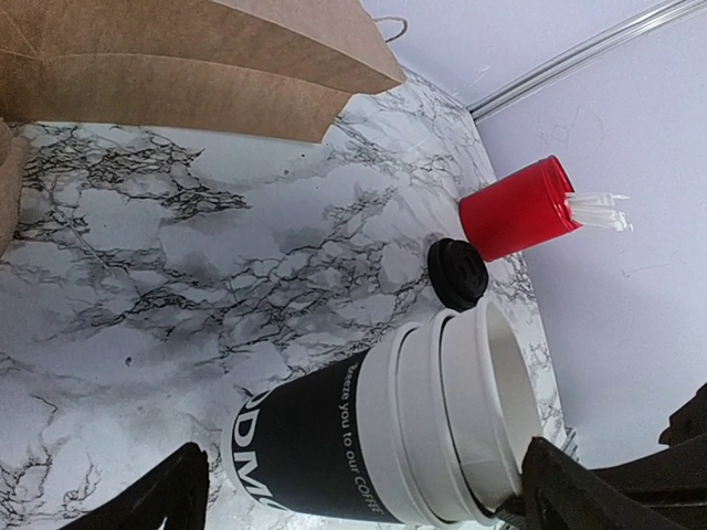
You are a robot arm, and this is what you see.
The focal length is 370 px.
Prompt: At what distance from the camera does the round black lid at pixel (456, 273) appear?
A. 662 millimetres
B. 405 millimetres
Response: B

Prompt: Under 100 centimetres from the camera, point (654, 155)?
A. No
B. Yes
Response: B

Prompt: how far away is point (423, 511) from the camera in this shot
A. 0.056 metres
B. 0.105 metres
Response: B

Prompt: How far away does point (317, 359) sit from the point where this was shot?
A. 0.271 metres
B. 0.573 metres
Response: A

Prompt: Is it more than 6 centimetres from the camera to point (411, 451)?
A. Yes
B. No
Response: A

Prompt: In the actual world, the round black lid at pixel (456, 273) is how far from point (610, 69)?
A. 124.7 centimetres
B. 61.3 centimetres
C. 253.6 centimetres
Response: B

